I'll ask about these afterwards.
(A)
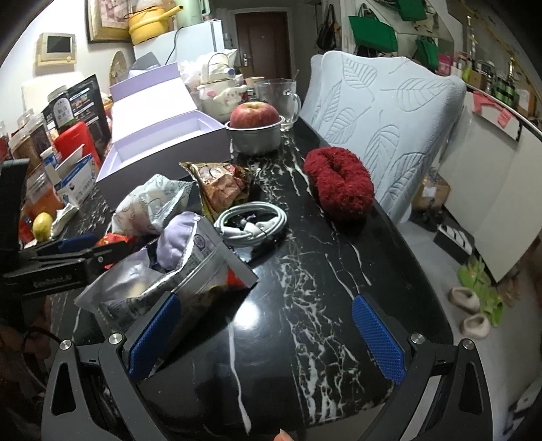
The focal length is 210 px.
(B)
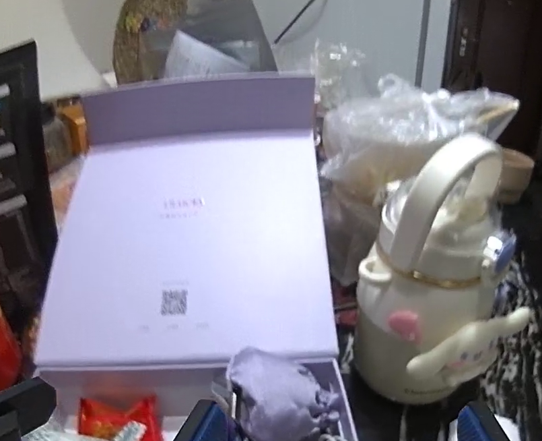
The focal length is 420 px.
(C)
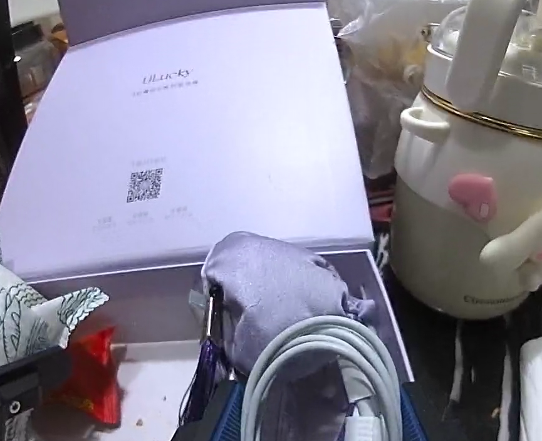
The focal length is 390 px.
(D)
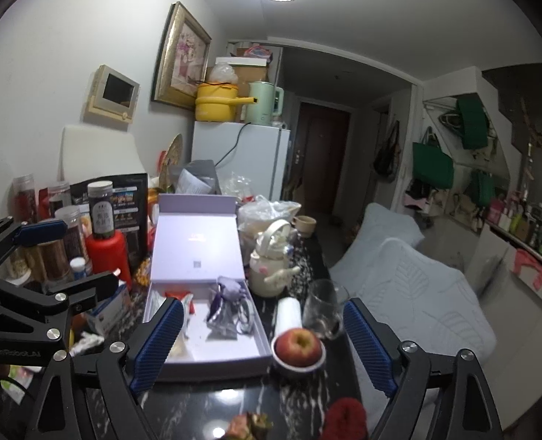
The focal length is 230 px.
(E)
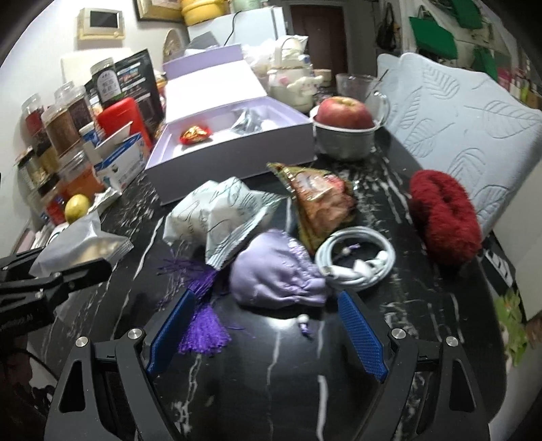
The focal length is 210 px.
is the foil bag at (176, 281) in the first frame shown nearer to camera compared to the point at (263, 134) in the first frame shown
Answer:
Yes.
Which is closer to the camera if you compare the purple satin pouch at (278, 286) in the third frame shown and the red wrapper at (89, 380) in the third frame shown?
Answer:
The purple satin pouch.
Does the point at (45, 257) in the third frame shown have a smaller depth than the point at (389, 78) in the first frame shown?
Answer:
Yes.
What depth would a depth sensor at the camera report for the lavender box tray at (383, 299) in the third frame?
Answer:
14.6 centimeters.
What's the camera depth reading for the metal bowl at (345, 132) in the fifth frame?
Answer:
21.7 centimeters.
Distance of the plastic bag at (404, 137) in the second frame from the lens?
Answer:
32.7 centimeters.
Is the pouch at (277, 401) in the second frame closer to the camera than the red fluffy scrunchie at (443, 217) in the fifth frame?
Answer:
No.
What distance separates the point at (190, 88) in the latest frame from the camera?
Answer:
39.8 centimeters.
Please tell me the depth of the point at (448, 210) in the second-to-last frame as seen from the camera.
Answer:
177.0 centimeters.
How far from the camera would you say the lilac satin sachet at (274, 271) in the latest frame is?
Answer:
13.3 centimeters.
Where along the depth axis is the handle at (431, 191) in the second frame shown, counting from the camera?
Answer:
20.3 centimeters.
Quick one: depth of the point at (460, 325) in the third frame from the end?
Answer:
19.4 centimeters.
